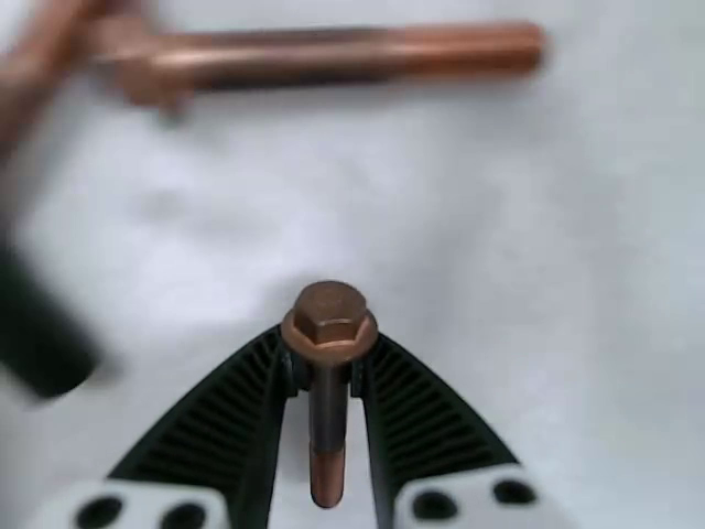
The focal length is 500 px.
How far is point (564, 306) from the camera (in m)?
0.14
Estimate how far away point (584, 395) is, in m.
0.15
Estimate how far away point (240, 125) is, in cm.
10.8
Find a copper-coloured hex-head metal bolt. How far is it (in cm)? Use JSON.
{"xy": [328, 327], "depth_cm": 11.0}
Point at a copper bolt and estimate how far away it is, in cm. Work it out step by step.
Location: (160, 66)
Edge pixels: (99, 57), (535, 68)
Size in the image = √((535 - 99)² + (68 - 57)²) = 436 px
Real size ≈ 8.6 cm
Depth = focal length × real size / size in the image = 500 × 8.6 / 436 = 9.9 cm
